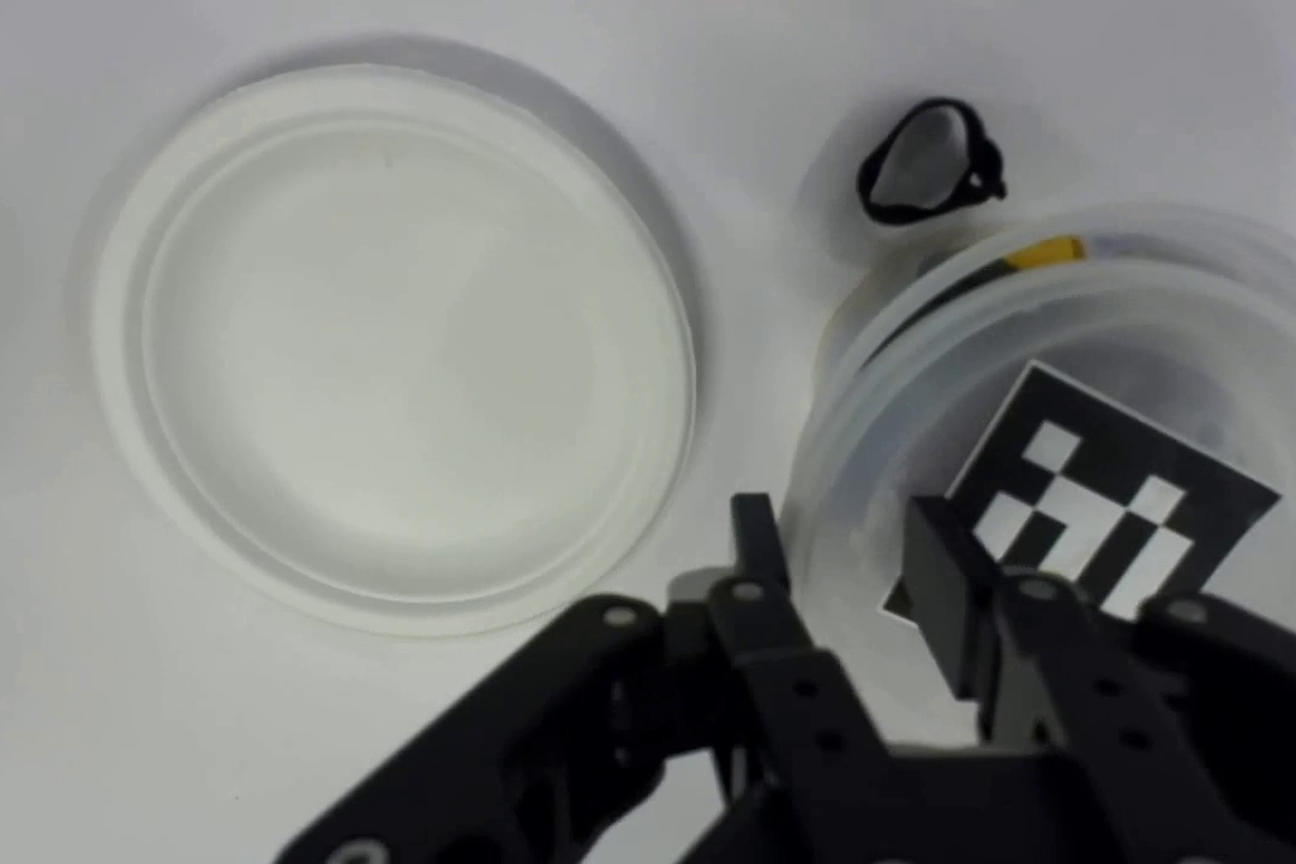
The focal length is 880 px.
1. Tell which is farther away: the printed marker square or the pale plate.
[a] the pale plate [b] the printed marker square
a
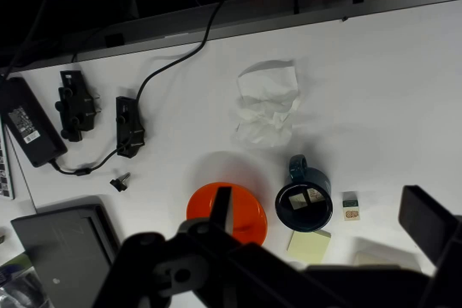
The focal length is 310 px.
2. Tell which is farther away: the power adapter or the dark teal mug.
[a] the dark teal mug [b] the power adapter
b
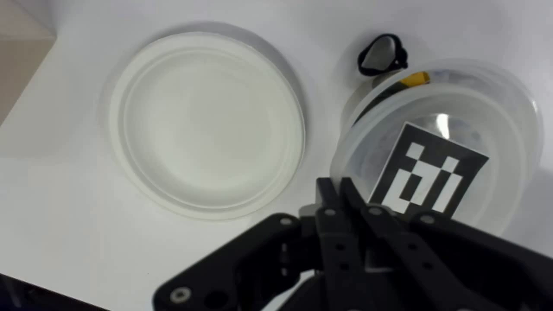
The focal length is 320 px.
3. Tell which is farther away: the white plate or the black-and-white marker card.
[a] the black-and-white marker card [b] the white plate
b
